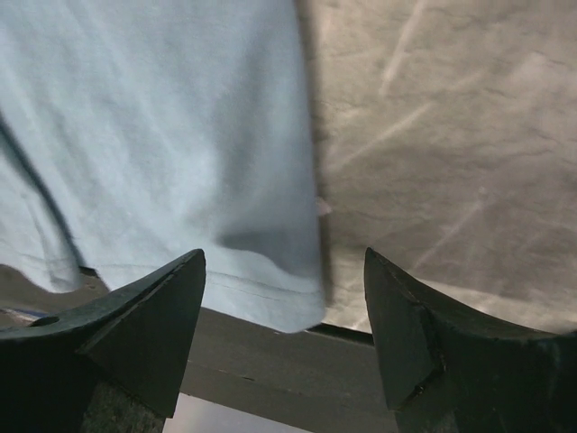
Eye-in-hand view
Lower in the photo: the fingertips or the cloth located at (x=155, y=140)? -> The fingertips are lower in the photo.
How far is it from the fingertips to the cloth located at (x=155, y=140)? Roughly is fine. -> Around 7 cm to the cloth located at (x=155, y=140).
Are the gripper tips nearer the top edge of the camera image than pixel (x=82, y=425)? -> Yes.
